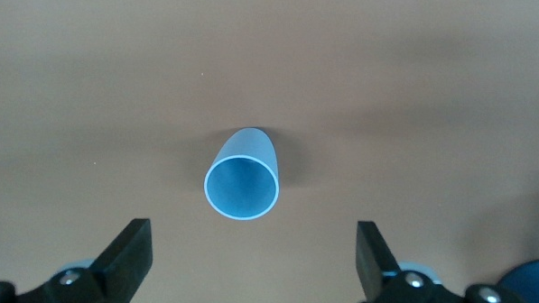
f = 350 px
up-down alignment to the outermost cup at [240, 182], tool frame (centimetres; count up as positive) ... -7.1
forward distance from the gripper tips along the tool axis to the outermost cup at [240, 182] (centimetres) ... 26.4
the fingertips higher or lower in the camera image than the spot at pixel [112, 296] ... higher
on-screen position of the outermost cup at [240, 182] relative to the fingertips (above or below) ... above
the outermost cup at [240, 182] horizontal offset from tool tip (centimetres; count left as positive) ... +3.6
